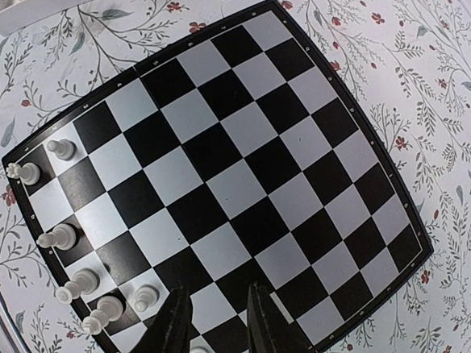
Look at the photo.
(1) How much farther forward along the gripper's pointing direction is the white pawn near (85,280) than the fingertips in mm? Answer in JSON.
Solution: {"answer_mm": 52}
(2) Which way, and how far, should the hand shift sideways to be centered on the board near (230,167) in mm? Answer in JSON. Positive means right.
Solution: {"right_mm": 10}
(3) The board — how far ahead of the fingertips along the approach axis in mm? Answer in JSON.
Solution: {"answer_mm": 110}
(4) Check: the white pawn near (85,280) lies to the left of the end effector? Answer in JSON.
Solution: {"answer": true}
